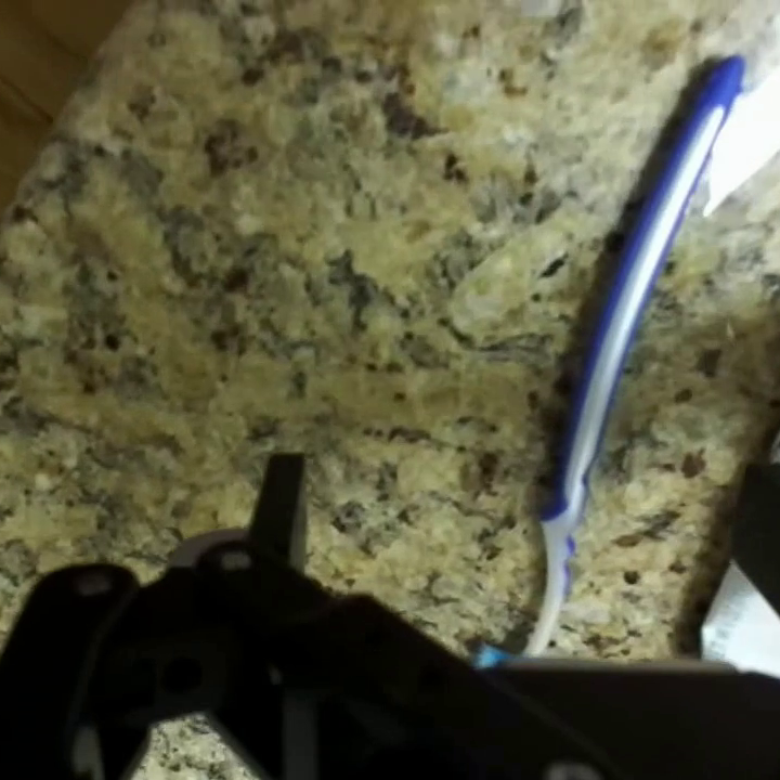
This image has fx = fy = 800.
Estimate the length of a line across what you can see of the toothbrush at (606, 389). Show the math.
Real span ≈ 12.8 cm
Endpoints: (546, 567), (718, 64)
Apparent span = sqrt((718 - 546)^2 + (567 - 64)^2) = 532 px
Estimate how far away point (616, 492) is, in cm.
21.2
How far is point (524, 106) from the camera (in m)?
0.174
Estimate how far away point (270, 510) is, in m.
0.133
